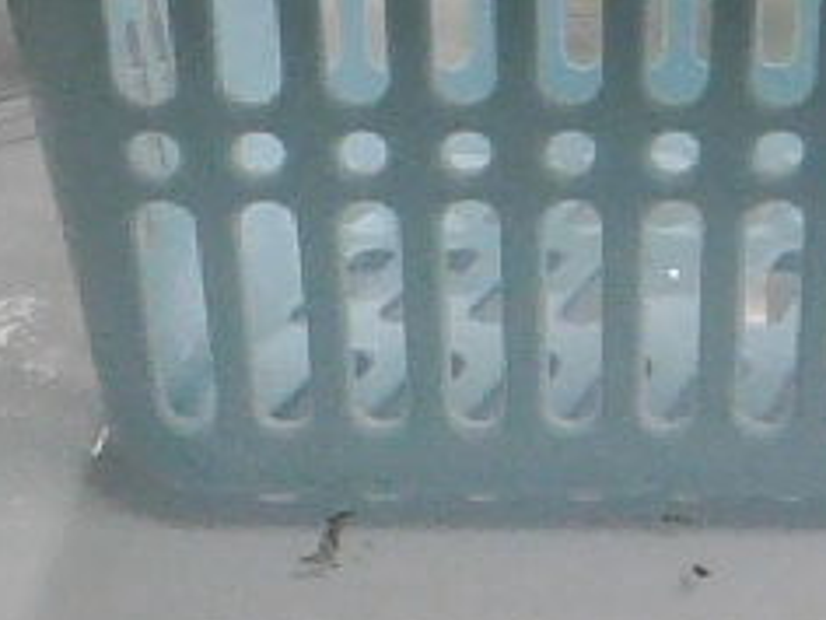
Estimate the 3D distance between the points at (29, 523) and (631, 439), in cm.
12.9
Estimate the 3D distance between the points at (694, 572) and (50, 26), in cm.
16.5
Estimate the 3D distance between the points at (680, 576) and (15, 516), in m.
0.141
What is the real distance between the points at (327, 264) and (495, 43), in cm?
5.7
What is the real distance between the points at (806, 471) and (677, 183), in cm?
7.2
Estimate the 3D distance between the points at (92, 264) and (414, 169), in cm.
6.9
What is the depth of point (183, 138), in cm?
31.3
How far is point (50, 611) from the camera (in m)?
0.337
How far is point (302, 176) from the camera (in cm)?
31.7
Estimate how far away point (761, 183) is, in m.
0.316
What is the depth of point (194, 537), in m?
0.357
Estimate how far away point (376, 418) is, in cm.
34.5
